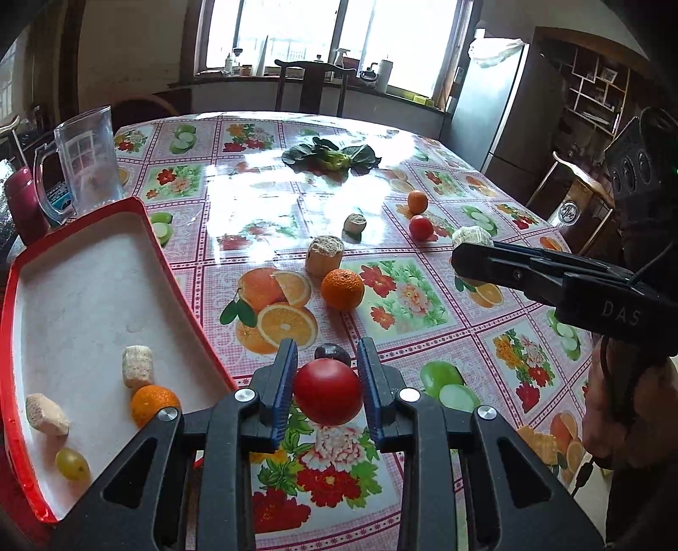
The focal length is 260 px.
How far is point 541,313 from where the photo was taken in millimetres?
274

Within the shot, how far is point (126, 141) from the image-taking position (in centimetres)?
31.9

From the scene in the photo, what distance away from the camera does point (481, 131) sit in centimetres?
122.7

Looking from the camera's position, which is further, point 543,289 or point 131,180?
point 131,180

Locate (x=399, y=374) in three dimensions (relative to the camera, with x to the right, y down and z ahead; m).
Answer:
(0.028, 0.037, 0.092)

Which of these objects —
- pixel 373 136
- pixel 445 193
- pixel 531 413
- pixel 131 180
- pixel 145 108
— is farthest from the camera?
pixel 145 108

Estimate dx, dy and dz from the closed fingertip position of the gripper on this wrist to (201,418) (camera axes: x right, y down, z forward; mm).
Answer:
(-40, 11, -61)

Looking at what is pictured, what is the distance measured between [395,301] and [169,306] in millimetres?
206

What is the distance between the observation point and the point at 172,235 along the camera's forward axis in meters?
0.25

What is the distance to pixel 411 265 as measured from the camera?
0.941 ft

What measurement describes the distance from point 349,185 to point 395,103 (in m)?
1.51

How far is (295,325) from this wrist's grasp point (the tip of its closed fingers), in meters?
0.08

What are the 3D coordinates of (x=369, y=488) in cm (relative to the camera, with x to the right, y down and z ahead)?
(2.8, 13.4, 12.5)

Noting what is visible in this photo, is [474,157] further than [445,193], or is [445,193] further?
[474,157]

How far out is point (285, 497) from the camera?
115 mm

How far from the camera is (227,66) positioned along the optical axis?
1.11m

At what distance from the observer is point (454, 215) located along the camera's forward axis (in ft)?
1.31

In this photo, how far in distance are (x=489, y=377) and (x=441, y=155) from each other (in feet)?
1.86

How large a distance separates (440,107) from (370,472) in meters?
2.10

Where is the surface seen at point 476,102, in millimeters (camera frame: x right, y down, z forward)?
(983, -1150, 1207)

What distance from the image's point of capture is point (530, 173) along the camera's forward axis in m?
1.23

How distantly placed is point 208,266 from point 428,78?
201.8cm

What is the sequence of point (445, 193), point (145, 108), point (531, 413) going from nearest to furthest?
point (531, 413), point (445, 193), point (145, 108)

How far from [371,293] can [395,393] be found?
16.7 cm

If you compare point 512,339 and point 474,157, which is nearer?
point 512,339

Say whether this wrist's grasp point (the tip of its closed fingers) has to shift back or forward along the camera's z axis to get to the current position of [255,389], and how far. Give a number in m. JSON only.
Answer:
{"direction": "back", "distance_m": 0.046}

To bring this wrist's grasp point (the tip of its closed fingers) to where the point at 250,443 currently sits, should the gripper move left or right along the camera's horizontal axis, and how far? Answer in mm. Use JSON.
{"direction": "left", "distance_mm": 23}
